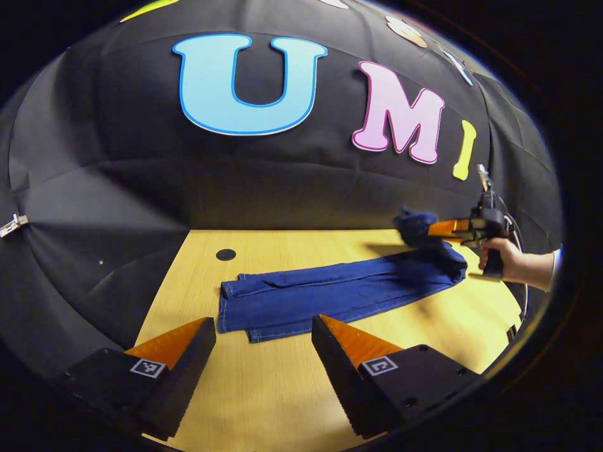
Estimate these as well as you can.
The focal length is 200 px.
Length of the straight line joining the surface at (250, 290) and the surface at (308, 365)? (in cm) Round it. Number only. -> 22
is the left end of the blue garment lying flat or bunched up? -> The left end is lying flat on the table.
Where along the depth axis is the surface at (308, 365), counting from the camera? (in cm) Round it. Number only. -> 26
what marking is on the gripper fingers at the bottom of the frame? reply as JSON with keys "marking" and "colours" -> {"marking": "square tag", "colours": ["black", "white"]}
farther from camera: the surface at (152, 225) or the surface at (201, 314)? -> surface at (152, 225)
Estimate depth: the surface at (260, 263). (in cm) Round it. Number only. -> 50
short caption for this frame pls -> Handheld gripper handling blue fabric on a table
